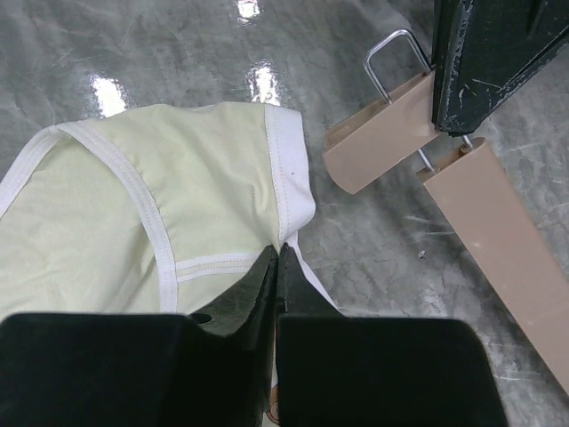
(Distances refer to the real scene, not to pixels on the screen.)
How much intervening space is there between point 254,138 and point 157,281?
78 mm

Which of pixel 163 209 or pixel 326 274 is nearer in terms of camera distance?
pixel 163 209

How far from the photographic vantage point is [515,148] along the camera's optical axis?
0.194 meters

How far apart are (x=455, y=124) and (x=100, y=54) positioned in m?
0.152

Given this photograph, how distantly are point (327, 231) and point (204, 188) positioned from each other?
0.065 m

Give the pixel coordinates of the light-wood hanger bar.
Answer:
[498,240]

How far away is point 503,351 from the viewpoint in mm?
203

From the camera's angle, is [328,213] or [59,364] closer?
[59,364]

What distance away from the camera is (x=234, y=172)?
150 millimetres

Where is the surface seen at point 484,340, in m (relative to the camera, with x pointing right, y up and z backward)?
(0.112, -0.074, -0.200)

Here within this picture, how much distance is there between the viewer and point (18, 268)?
0.153 metres

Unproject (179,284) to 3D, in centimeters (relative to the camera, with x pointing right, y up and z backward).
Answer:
(-5.0, -3.2, -15.5)

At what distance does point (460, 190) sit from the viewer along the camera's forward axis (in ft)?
0.454

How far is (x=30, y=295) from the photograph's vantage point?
153mm

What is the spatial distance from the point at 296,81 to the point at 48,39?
0.365 feet

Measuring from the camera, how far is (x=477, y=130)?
189mm

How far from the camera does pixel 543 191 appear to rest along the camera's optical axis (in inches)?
7.84

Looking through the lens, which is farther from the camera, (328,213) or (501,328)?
(501,328)
